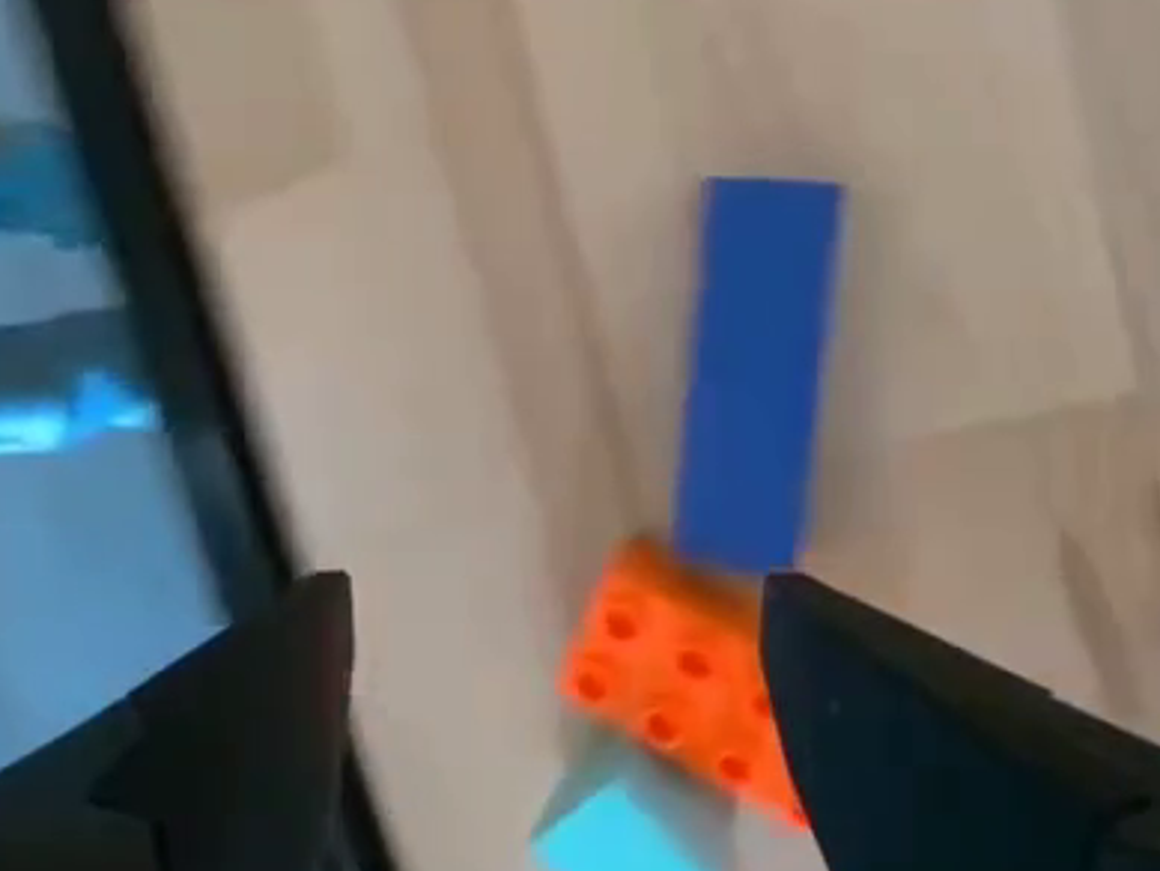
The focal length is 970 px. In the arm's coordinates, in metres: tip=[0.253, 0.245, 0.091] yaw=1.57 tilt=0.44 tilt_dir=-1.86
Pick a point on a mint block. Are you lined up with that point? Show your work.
Mint block: pixel (609, 860)
Spot straight below the gripper: (717, 442)
Error right in the image ≈ -0.013 m
Error up in the image ≈ -0.082 m
Image right, in the arm's axes = (cos(yaw), sin(yaw)) = (cos(1.57), sin(1.57)) = (0.001, 1.000)
Image up, in the arm's axes = (-sin(yaw), cos(yaw)) = (-1.000, 0.001)
Move = error right × image right + error up × image up = -0.013 × (0.001, 1.000) + (-0.082) × (-1.000, 0.001) = (0.082, -0.013) m
Target = tip + move = (0.253, 0.245) + (0.082, -0.013) = (0.335, 0.232) m
Distance to move = √(0.082² + (-0.013)²) = 0.083 m
Lined up (within 0.02 m)? 0.083 ≥ 0.02, so no
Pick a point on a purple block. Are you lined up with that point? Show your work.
Purple block: pixel (758, 368)
Spot straight below the gripper: (717, 442)
Error right in the image ≈ 0.006 m
Error up in the image ≈ 0.014 m
Image right, in the arm's axes = (cos(yaw), sin(yaw)) = (cos(1.57), sin(1.57)) = (0.001, 1.000)
Image up, in the arm's axes = (-sin(yaw), cos(yaw)) = (-1.000, 0.001)
Move = error right × image right + error up × image up = 0.006 × (0.001, 1.000) + 0.014 × (-1.000, 0.001) = (-0.014, 0.006) m
Target = tip + move = (0.253, 0.245) + (-0.014, 0.006) = (0.239, 0.251) m
Distance to move = √((-0.014)² + 0.006²) = 0.015 m
Lined up (within 0.02 m)? 0.015 < 0.02, so yes
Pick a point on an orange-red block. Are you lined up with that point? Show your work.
Orange-red block: pixel (693, 666)
Spot straight below the gripper: (717, 442)
Error right in the image ≈ 0.000 m
Error up in the image ≈ -0.041 m
Image right, in the arm's axes = (cos(yaw), sin(yaw)) = (cos(1.57), sin(1.57)) = (0.001, 1.000)
Image up, in the arm's axes = (-sin(yaw), cos(yaw)) = (-1.000, 0.001)
Move = error right × image right + error up × image up = 0.000 × (0.001, 1.000) + (-0.041) × (-1.000, 0.001) = (0.041, 0.000) m
Target = tip + move = (0.253, 0.245) + (0.041, 0.000) = (0.294, 0.245) m
Distance to move = √(0.041² + 0.000²) = 0.041 m
Lined up (within 0.02 m)? 0.041 ≥ 0.02, so no
